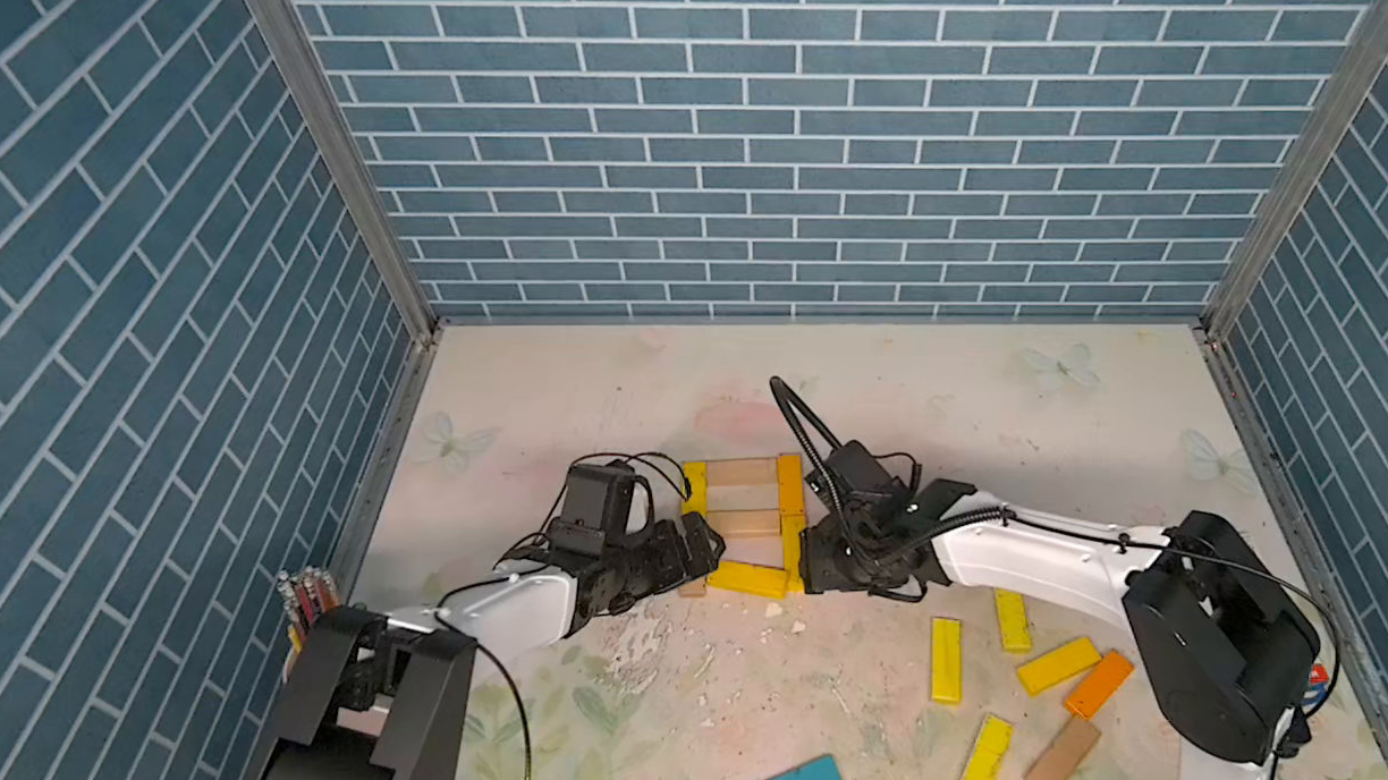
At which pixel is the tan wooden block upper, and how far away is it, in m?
(727, 481), 1.060 m
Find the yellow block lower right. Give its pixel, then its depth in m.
(978, 777), 0.827 m
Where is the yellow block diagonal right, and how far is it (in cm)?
(1066, 661), 90.5 cm
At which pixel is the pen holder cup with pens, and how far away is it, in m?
(309, 592), 0.774 m
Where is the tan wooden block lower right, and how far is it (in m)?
(1063, 757), 0.843 m
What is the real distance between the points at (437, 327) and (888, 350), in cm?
67.5
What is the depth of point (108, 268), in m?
0.689
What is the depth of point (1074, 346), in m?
1.219
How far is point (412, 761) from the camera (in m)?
0.447
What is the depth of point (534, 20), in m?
0.920
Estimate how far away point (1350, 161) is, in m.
0.999
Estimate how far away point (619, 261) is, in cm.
119.5
